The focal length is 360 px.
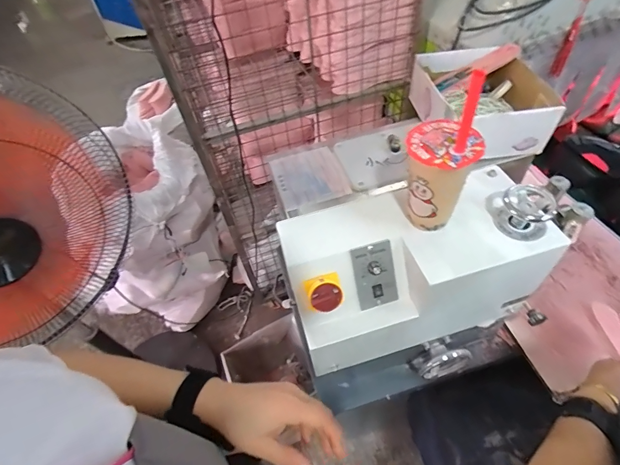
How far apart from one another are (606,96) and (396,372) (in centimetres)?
93.8

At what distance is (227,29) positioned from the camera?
686mm

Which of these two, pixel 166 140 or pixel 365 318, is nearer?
pixel 365 318

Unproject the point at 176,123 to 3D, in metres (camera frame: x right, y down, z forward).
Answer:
(-0.749, -0.613, 2.000)

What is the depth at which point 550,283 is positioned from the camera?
29.70 inches

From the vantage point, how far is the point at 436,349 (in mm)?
641

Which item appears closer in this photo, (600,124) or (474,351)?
(474,351)

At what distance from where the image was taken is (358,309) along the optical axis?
1.754 ft

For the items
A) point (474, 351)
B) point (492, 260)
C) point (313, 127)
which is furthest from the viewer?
point (313, 127)

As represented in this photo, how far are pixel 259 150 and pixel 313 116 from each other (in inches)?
6.72

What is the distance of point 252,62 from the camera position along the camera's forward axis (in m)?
1.044

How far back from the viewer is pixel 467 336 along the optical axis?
0.686 m

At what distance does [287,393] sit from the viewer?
1.106 feet

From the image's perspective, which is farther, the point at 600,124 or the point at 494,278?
the point at 600,124

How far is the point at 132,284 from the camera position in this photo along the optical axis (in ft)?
3.964

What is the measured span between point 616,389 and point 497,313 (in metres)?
0.178

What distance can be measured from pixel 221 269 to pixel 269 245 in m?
0.198

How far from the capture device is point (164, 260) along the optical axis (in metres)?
1.245

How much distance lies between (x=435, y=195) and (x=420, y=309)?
176 millimetres

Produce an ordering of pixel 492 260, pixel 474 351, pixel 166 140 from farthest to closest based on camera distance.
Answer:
pixel 166 140
pixel 474 351
pixel 492 260

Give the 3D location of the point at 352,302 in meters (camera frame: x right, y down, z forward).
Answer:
(0.063, 0.105, 0.533)

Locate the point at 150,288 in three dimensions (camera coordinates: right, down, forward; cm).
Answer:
(-54.9, 19.2, 122.7)

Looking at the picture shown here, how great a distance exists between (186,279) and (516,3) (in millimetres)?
1198
